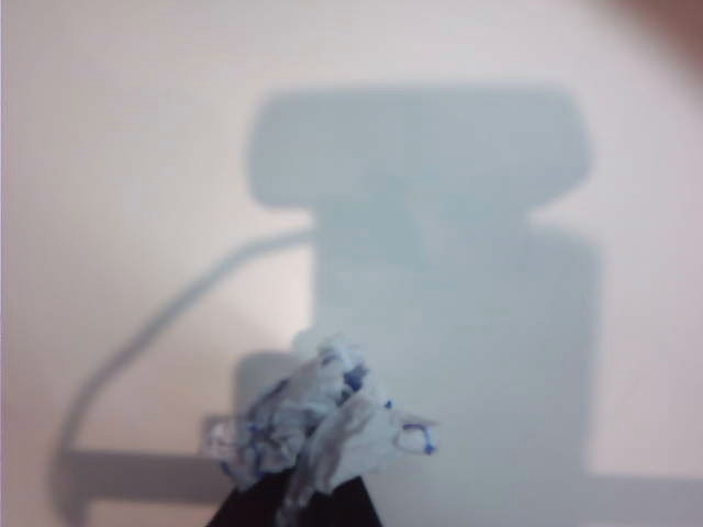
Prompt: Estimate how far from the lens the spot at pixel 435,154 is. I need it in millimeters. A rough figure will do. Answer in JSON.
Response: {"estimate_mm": 125}

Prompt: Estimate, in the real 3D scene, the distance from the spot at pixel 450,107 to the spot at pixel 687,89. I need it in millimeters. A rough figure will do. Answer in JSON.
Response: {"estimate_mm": 55}

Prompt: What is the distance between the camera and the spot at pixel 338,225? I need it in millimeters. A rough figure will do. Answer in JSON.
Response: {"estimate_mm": 130}

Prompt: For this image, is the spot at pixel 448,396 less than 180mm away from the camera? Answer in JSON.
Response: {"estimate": true}

